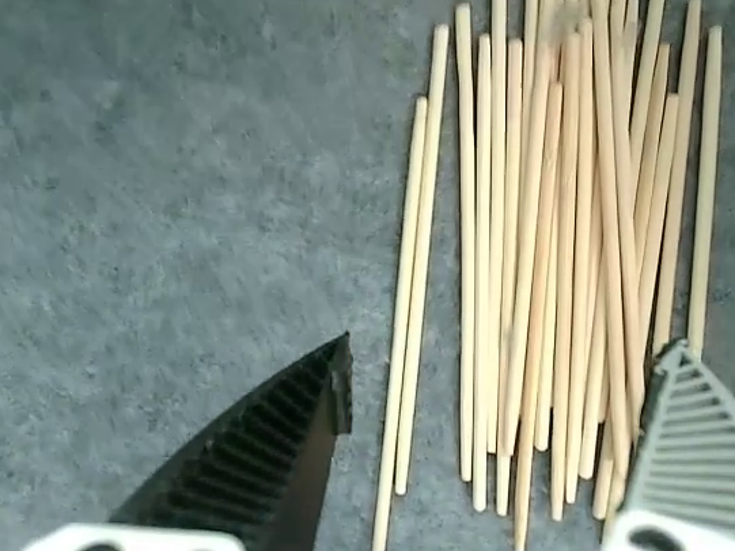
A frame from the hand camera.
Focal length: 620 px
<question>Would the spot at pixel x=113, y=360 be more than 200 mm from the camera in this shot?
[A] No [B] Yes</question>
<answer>[B]</answer>
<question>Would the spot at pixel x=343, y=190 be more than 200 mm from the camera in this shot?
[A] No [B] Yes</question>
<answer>[B]</answer>
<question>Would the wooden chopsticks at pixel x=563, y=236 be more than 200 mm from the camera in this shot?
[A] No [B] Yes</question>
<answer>[B]</answer>
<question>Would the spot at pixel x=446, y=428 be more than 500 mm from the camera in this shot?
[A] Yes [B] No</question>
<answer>[B]</answer>
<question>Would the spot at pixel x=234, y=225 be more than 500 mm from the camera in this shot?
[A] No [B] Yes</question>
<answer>[A]</answer>
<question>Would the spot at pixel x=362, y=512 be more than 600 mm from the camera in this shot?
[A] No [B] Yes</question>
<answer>[A]</answer>
